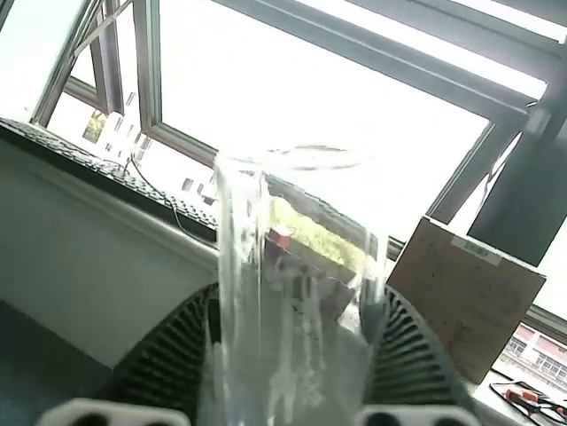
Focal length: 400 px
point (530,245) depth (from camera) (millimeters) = 698
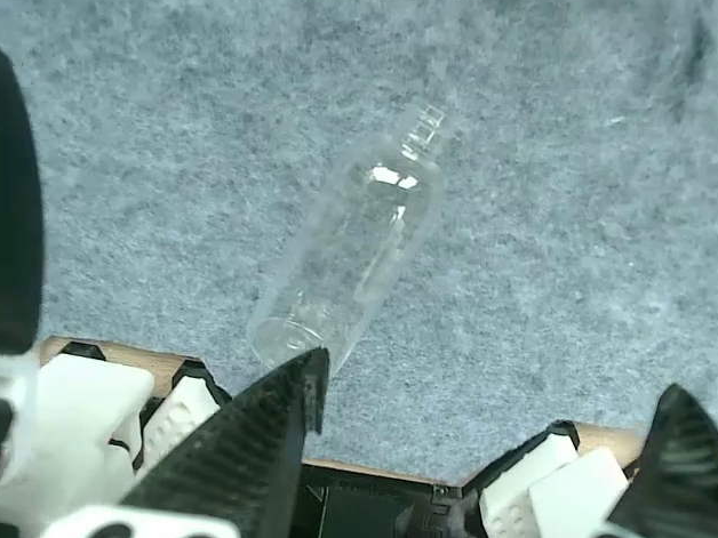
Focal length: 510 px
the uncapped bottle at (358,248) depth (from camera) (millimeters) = 217
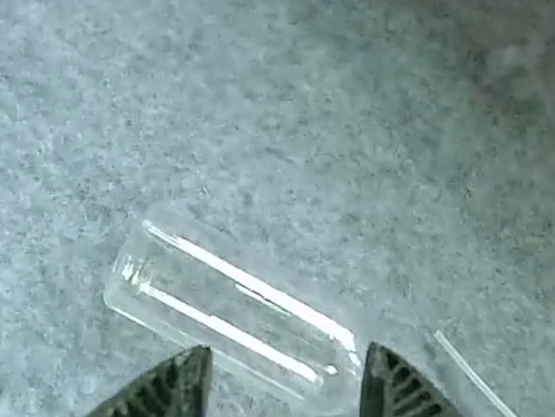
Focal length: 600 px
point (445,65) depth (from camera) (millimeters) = 316
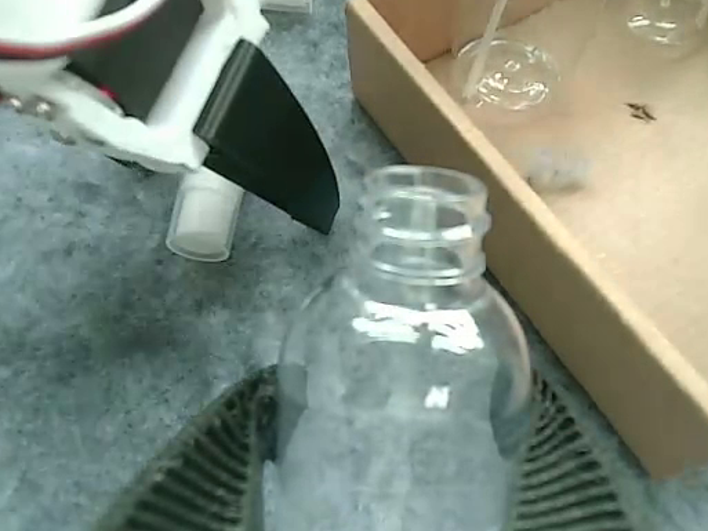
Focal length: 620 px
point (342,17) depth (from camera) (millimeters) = 232
